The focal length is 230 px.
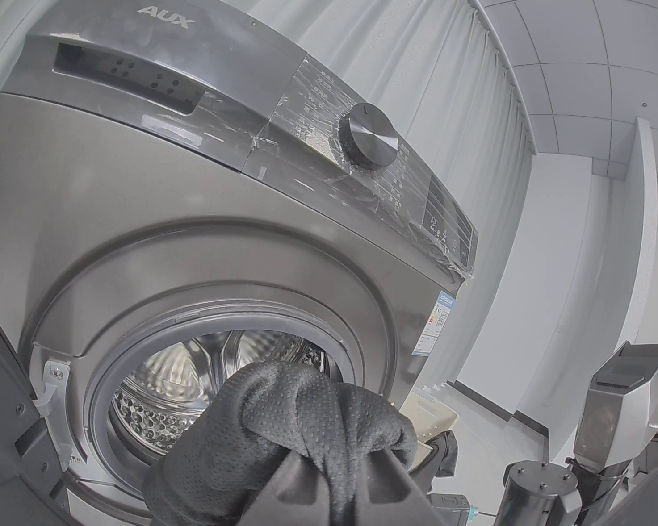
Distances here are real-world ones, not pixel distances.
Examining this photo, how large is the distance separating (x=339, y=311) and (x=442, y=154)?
1245 mm

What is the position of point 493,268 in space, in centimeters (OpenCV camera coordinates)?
(151.7, 1.5, 186.1)

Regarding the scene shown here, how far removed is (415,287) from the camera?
298 mm

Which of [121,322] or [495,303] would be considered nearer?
[121,322]

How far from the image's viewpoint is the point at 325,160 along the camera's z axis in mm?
183

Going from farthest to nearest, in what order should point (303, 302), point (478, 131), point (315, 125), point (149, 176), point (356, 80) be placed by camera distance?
1. point (478, 131)
2. point (356, 80)
3. point (303, 302)
4. point (315, 125)
5. point (149, 176)

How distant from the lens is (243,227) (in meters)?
0.176

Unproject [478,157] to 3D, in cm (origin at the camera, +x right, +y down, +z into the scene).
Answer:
(99.1, -73.8, 134.1)

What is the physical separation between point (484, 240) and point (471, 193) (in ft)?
1.507

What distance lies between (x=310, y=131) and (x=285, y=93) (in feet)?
0.116

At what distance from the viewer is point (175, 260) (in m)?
0.156

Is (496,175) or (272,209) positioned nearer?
(272,209)

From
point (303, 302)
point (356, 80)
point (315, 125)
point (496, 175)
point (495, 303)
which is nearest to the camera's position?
point (315, 125)

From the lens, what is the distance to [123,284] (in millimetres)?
137

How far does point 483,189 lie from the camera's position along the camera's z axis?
4.751 feet

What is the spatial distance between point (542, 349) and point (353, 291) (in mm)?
2521

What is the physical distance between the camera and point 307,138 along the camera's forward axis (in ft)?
0.555

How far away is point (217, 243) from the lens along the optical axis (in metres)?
0.170

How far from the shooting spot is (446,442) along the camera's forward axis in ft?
1.788

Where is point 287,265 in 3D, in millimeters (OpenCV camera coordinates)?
(-37, 2, 205)

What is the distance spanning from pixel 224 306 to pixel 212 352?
0.368 meters

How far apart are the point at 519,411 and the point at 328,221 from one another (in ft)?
9.531

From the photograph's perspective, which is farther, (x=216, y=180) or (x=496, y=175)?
(x=496, y=175)
